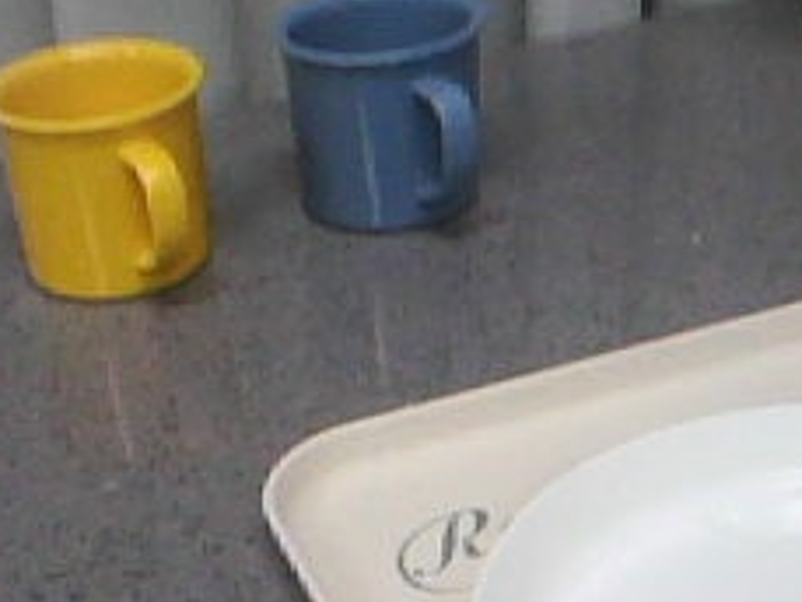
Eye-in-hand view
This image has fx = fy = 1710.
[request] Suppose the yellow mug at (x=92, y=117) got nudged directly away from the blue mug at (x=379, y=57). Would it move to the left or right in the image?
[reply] left
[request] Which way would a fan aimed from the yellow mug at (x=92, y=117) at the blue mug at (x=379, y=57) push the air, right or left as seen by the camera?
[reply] right
